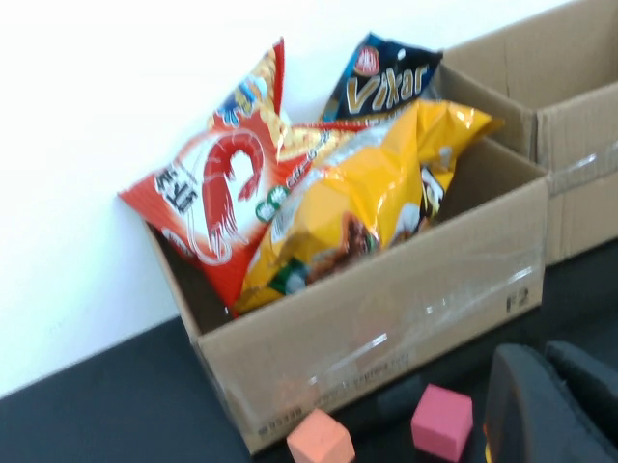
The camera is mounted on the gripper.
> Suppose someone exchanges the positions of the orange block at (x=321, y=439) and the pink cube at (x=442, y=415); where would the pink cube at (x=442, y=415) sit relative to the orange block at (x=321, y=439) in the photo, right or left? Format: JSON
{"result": "left"}
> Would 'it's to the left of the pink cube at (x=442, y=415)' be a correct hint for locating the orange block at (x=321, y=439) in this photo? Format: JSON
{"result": "yes"}
